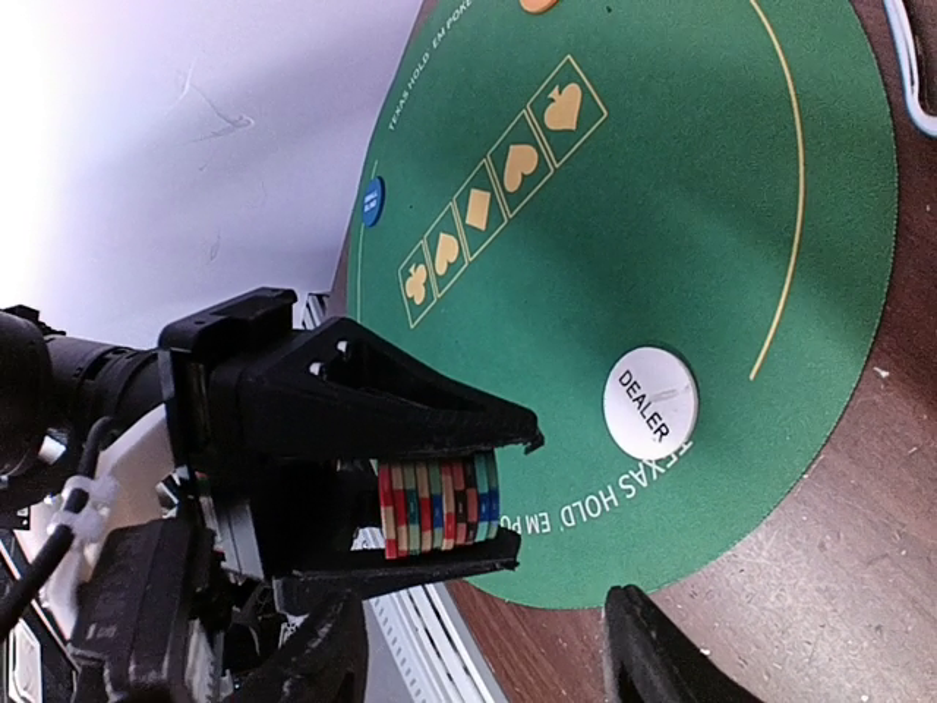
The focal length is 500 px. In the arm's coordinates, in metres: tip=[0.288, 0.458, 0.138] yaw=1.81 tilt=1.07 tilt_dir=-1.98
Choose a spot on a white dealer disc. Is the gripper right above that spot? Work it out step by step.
White dealer disc: at (652, 402)
Going straight down, the gripper lands at: (483, 614)
Offset right in the image ≈ -0.042 m, ignoring height (the point only appears right of the landing spot because of the viewpoint)
Offset up in the image ≈ 0.046 m
Image right, in the arm's axes = (cos(yaw), sin(yaw)) = (cos(1.81), sin(1.81)) = (-0.237, 0.972)
Image up, in the arm's axes = (-sin(yaw), cos(yaw)) = (-0.972, -0.237)
Move = offset right * image right + offset up * image up = -0.042 * (-0.237, 0.972) + 0.046 * (-0.972, -0.237) = (-0.035, -0.052) m
New position = tip + move = (0.288, 0.458) + (-0.035, -0.052) = (0.253, 0.406) m
Length of the move = sqrt((-0.035)^2 + (-0.052)^2) = 0.063 m
Lined up (within 0.02 m)? 0.063 >= 0.02, so no
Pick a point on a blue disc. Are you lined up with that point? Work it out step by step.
Blue disc: at (372, 205)
Going straight down, the gripper lands at: (483, 614)
Offset right in the image ≈ -0.331 m
Offset up in the image ≈ 0.247 m
Image right, in the arm's axes = (cos(yaw), sin(yaw)) = (cos(1.81), sin(1.81)) = (-0.237, 0.972)
Image up, in the arm's axes = (-sin(yaw), cos(yaw)) = (-0.972, -0.237)
Move = offset right * image right + offset up * image up = -0.331 * (-0.237, 0.972) + 0.247 * (-0.972, -0.237) = (-0.162, -0.380) m
New position = tip + move = (0.288, 0.458) + (-0.162, -0.380) = (0.126, 0.078) m
Length of the move = sqrt((-0.162)^2 + (-0.380)^2) = 0.413 m
Lined up (within 0.02 m)? 0.413 >= 0.02, so no
